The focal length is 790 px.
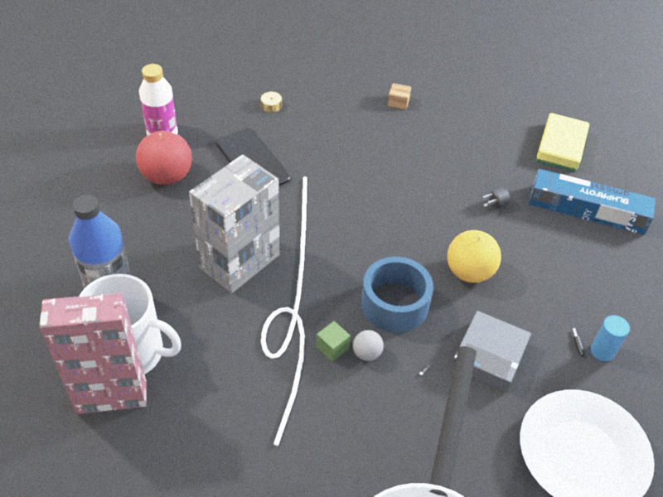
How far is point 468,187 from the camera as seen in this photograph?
126.5 cm

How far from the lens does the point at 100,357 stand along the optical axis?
2.931 feet

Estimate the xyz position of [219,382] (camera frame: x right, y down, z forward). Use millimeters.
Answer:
(-145, 173, 1018)

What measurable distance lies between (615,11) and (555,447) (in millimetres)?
1017

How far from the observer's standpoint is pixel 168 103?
4.123 feet

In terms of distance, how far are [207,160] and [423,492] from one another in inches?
26.19

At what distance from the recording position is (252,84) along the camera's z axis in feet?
4.632

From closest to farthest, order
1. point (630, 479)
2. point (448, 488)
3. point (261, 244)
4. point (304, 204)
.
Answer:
point (448, 488) < point (630, 479) < point (261, 244) < point (304, 204)

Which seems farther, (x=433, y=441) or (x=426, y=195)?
(x=426, y=195)

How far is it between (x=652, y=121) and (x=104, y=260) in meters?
0.971

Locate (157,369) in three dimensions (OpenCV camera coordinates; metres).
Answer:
(-0.226, 0.157, 1.027)

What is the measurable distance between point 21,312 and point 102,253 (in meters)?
0.189

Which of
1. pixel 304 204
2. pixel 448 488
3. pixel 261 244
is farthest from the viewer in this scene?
pixel 304 204

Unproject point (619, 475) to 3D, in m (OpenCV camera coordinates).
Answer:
(0.348, 0.274, 0.952)

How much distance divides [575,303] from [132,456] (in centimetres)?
63.7

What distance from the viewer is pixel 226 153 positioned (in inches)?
50.44

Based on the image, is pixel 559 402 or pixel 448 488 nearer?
pixel 448 488

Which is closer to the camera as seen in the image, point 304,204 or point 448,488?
point 448,488

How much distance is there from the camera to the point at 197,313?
1.086 meters

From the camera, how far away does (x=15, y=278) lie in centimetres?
111.1

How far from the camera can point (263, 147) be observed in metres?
1.294

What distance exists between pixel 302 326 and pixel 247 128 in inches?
16.08

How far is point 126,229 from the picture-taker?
1.178 m
